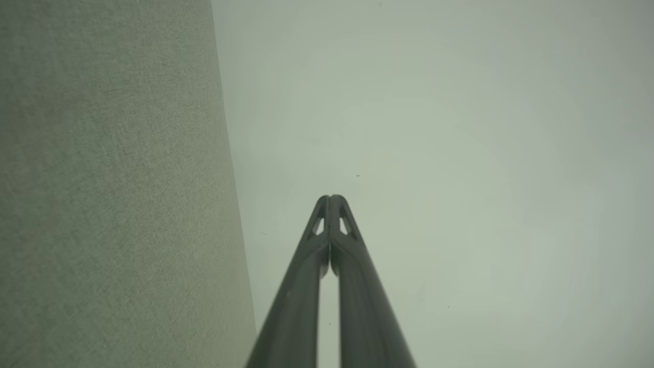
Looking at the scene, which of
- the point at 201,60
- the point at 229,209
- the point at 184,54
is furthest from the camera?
the point at 229,209

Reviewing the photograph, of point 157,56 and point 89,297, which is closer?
point 89,297

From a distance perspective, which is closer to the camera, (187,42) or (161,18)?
(161,18)

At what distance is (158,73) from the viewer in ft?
0.533

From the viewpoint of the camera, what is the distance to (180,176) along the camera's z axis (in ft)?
0.627

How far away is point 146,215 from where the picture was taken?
0.522 ft

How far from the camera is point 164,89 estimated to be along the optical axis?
0.169 meters

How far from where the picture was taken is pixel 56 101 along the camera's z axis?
0.333ft

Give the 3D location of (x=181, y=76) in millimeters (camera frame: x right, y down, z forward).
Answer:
(-109, -75, 186)

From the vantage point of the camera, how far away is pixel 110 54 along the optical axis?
0.126m

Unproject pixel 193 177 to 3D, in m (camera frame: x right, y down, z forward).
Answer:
(-0.111, 0.001, 0.210)

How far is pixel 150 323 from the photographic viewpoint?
16.7 cm

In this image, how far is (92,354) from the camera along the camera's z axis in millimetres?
125

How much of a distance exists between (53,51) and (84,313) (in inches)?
4.92

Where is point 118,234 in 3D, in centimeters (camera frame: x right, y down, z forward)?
(-11.8, 3.3, 13.8)

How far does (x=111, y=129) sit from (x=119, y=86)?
0.025 metres

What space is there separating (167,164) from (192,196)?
0.042 metres

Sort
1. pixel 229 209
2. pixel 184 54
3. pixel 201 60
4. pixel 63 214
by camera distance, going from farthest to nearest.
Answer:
pixel 229 209 > pixel 201 60 > pixel 184 54 > pixel 63 214

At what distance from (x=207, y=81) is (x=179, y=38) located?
46 mm

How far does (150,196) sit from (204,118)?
0.292ft

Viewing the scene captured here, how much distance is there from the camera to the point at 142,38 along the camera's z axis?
146 mm

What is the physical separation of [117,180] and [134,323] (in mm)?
93

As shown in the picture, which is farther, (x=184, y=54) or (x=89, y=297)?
(x=184, y=54)
